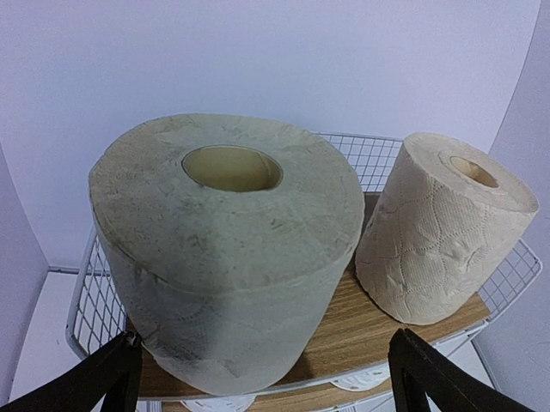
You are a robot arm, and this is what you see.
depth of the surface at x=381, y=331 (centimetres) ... 17.8
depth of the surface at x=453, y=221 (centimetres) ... 13.4
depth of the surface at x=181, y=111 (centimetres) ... 47.5
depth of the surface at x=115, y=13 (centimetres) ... 35.3
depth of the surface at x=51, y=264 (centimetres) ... 63.0
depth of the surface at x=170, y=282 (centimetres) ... 6.8
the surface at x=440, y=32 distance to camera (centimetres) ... 43.2
